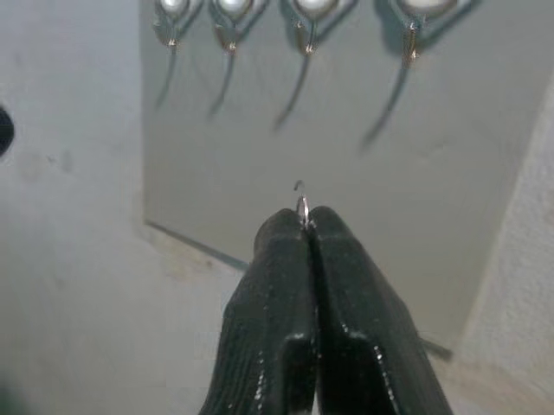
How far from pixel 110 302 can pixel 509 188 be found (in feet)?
1.32

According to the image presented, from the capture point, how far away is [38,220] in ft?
1.49

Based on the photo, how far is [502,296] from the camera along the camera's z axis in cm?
18.4

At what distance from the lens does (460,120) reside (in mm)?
175

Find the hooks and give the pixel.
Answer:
[303, 11]

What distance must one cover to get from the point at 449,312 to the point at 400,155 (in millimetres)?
94

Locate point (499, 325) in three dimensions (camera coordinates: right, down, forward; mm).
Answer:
(119, 66, 187)

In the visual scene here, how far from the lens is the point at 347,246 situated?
0.240ft

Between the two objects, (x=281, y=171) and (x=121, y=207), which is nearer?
(x=281, y=171)

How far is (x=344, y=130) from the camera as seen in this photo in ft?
0.68

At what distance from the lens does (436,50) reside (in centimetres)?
17.3

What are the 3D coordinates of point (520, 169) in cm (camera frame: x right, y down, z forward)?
(11.6, -1.6, 16.7)

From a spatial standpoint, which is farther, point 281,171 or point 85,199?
point 85,199

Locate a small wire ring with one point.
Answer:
(301, 203)

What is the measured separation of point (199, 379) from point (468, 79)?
33.4cm

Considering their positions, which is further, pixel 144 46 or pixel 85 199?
pixel 85 199

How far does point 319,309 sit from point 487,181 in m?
0.15

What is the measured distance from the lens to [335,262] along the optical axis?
0.07m

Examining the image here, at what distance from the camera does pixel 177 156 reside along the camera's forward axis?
289 mm
